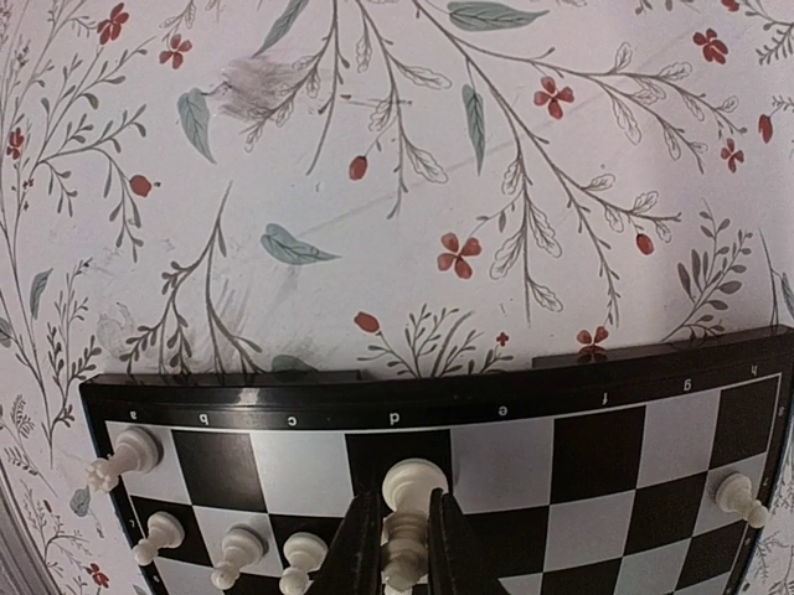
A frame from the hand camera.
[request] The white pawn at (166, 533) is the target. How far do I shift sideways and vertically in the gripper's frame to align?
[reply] left by 8.9 cm and down by 4.7 cm
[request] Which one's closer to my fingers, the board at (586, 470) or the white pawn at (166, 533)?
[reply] board
